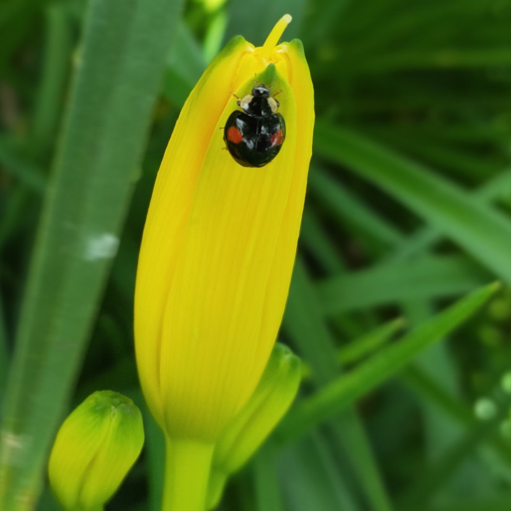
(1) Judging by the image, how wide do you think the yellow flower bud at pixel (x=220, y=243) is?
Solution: 1.2cm
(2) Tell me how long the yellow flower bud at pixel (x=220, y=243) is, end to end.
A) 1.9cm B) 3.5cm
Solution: B
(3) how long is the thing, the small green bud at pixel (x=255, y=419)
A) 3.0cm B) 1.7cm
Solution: B
